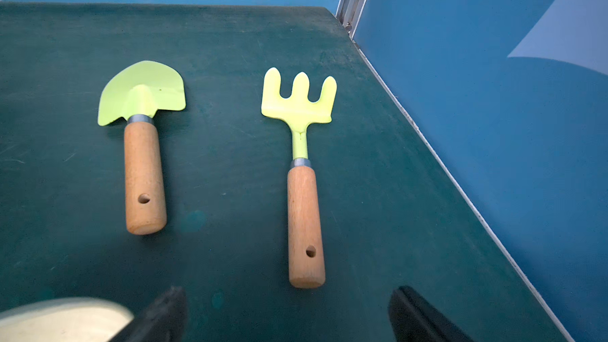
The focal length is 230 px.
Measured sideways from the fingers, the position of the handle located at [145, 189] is 4 inches to the left.
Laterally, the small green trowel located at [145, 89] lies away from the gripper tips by 5 inches to the left.
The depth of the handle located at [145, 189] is 6 inches.
